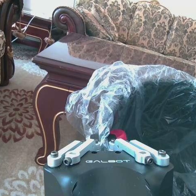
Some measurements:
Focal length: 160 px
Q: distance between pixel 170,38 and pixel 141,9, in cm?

54.8

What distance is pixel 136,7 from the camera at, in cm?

205.1

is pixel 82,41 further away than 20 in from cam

yes

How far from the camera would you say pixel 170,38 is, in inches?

84.7

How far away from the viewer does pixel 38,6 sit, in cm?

220.7

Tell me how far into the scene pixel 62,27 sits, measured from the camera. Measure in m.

1.525

